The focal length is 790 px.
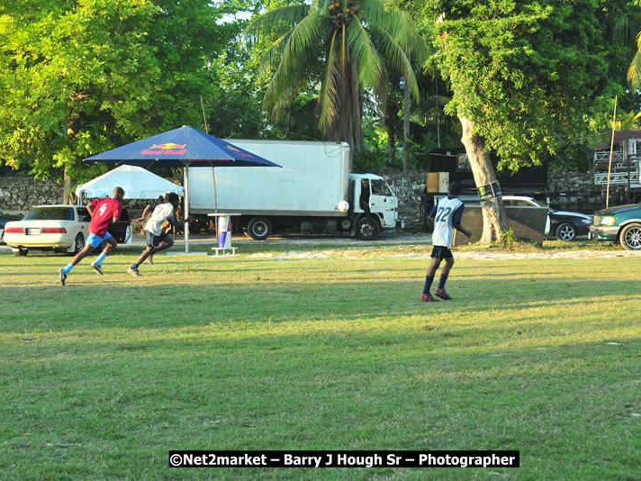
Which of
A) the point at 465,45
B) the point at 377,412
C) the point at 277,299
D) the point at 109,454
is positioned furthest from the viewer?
the point at 465,45

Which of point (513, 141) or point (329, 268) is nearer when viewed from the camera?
point (329, 268)

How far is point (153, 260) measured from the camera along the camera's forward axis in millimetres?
20202

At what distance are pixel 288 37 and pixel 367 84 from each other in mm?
4029

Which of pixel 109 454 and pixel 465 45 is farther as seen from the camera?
pixel 465 45

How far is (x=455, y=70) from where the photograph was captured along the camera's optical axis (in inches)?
852

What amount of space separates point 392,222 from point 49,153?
42.1 ft

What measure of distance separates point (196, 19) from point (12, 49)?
7.47 metres

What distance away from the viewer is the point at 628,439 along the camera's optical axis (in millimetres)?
4554

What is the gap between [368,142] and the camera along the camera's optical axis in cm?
5397

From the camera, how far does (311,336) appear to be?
8.54m

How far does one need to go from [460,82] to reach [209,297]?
39.5ft

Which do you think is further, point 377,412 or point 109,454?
point 377,412

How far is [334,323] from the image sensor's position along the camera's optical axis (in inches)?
372

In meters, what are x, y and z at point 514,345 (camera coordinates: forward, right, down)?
(7.77, 1.92, 1.04)

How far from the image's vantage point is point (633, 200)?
33387 millimetres

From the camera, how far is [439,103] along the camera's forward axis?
39.3 m

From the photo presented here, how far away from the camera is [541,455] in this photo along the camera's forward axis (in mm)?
4339

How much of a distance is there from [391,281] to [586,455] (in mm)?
10533

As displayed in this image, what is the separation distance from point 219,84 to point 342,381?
38.2 meters

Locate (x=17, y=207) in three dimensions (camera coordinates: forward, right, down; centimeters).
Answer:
(3535, -1349, -146)

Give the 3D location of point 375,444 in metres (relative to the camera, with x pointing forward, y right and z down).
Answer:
(4.56, 0.32, 1.18)

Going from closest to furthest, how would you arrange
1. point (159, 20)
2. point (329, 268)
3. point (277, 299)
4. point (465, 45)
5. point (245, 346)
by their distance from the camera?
point (245, 346) → point (277, 299) → point (329, 268) → point (465, 45) → point (159, 20)
